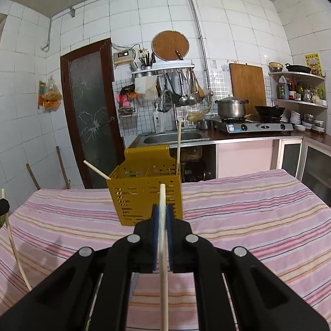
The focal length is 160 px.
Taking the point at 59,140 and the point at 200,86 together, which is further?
the point at 59,140

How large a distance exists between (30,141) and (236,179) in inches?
69.26

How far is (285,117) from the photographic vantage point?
1.432 m

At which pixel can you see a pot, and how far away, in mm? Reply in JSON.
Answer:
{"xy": [232, 108], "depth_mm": 1102}

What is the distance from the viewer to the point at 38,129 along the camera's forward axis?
1.255m

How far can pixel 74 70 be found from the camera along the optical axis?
1.311 metres

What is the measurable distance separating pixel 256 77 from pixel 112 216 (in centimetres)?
186.2

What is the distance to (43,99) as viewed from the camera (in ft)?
4.113

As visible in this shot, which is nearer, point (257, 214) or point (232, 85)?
point (257, 214)

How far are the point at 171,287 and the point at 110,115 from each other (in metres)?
1.615

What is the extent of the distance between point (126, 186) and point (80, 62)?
5.810 feet

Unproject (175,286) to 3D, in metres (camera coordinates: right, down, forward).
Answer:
(0.017, 0.192, 0.196)

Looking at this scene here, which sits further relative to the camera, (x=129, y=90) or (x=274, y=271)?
(x=129, y=90)

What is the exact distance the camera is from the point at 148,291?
0.619 ft

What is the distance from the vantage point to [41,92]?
4.000ft

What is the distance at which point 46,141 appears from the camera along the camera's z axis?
140.6 centimetres

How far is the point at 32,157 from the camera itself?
1160mm

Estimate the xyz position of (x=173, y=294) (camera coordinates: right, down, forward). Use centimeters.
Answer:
(1.4, 19.8, 18.2)
